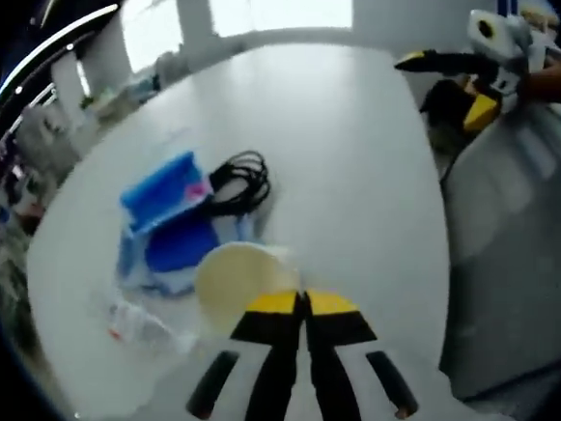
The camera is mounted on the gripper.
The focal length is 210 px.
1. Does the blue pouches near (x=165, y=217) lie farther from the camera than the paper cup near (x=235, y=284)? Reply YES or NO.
YES.
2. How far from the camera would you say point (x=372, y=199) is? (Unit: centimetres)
About 25.1 cm.
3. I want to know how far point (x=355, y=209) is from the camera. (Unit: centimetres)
About 24.6 cm.
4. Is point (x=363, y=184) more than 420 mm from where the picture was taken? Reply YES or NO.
NO.
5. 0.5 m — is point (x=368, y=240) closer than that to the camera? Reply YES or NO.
YES.
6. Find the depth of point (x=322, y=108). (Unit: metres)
About 0.423 m.
